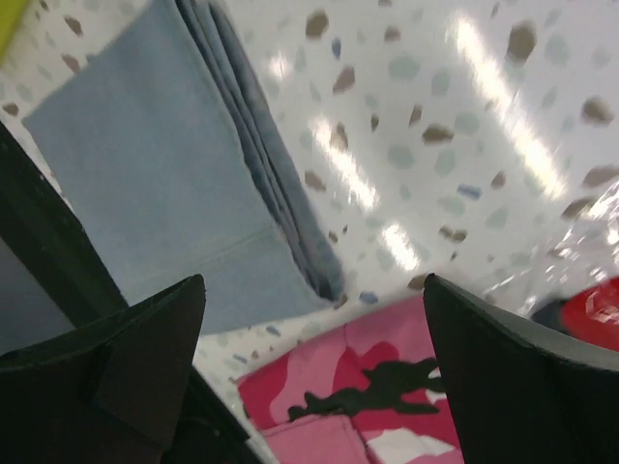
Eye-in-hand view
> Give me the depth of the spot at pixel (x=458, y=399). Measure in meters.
0.113 meters, roughly.
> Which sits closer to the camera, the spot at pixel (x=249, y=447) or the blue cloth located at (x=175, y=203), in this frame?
I'd say the blue cloth located at (x=175, y=203).
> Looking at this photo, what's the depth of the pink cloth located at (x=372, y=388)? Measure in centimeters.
About 29.6 centimeters.
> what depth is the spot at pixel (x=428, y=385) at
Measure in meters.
It's about 0.264 meters away.
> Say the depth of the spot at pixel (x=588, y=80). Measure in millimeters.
223 millimeters, roughly.
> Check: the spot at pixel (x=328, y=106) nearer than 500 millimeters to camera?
Yes
